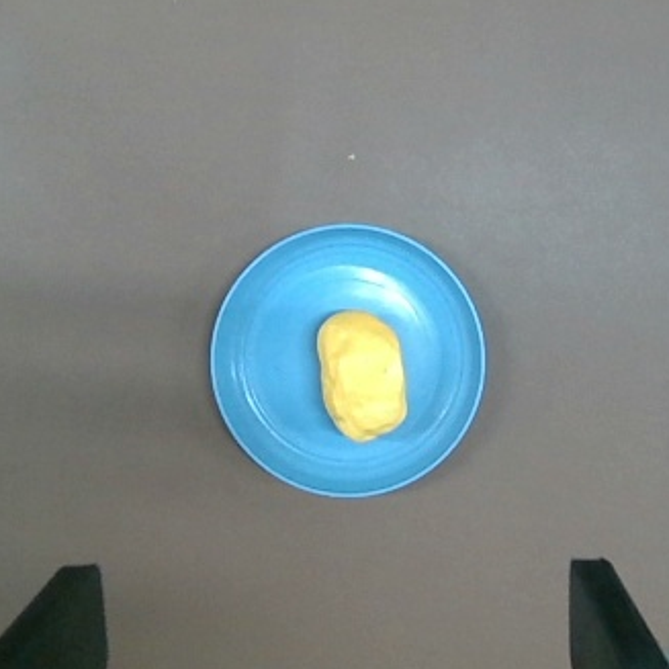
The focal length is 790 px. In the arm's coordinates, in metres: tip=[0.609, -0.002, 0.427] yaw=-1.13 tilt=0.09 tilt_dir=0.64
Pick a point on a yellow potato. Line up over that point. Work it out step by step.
Yellow potato: pixel (365, 385)
Where the gripper would land: (379, 357)
Gap right in the picture ~ -0.010 m
Gap up in the picture ~ -0.019 m
Picture right, in the arm's axes = (cos(yaw), sin(yaw)) = (cos(-1.13), sin(-1.13)) = (0.427, -0.904)
Picture up, in the arm's axes = (-sin(yaw), cos(yaw)) = (0.904, 0.427)
Move = gap right * picture right + gap up * picture up = -0.010 * (0.427, -0.904) + (-0.019) * (0.904, 0.427) = (-0.021, 0.001) m
Goal = tip + move = (0.609, -0.002) + (-0.021, 0.001) = (0.588, -0.001) m
Length of the move = sqrt((-0.021)**2 + 0.001**2) = 0.021 m
Lined up already (within 0.02 m)? 0.021 >= 0.02, so no
